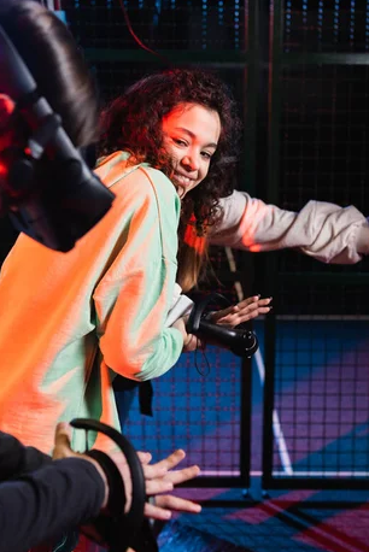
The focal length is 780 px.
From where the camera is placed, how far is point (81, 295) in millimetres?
1889

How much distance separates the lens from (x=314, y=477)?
13.5 ft

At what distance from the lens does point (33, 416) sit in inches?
77.5

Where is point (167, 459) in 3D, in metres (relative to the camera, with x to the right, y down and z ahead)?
(-0.03, 0.33, 1.39)

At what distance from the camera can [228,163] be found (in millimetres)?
2618

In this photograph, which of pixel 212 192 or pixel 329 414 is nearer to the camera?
pixel 212 192

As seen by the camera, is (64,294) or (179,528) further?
(179,528)

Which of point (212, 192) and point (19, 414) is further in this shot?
point (212, 192)

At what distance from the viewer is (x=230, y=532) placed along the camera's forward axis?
3750mm

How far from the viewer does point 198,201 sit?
271 centimetres

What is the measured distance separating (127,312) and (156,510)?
1.98 ft

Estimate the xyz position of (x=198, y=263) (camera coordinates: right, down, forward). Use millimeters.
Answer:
(51, -47, 2876)

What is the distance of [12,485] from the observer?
1.17 m

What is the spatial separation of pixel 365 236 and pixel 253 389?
336 centimetres

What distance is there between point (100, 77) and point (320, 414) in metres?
2.85

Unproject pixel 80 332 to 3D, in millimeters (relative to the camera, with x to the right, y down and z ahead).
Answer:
(-256, 138, 1917)

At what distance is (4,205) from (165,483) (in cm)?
54

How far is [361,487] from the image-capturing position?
4092 mm

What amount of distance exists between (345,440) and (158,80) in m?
3.26

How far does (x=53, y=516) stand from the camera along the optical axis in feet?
3.79

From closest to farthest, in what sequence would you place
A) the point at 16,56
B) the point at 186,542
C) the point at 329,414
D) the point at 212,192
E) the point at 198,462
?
the point at 16,56
the point at 212,192
the point at 186,542
the point at 198,462
the point at 329,414

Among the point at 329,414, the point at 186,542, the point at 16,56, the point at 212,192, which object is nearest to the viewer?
the point at 16,56

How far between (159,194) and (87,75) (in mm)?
663
